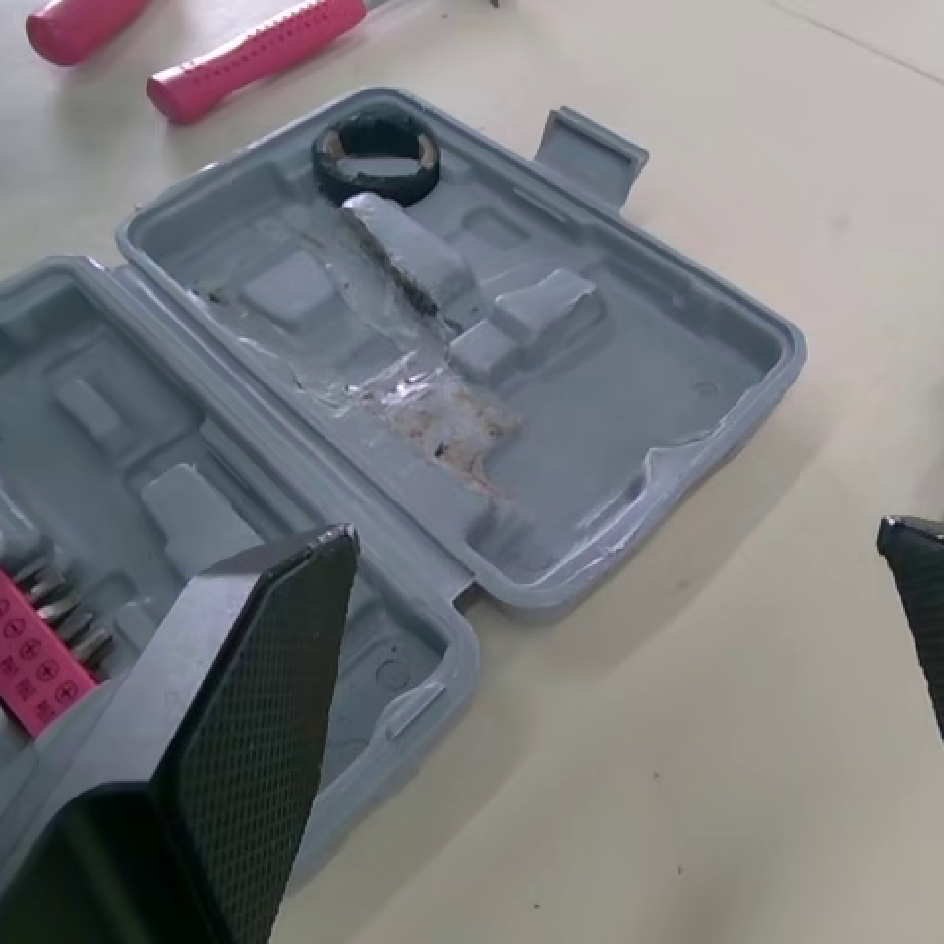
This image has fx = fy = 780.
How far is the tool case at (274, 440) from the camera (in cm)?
23.0
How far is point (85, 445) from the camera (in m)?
0.221
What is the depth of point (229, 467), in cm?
21.1
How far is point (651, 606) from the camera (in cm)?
20.2
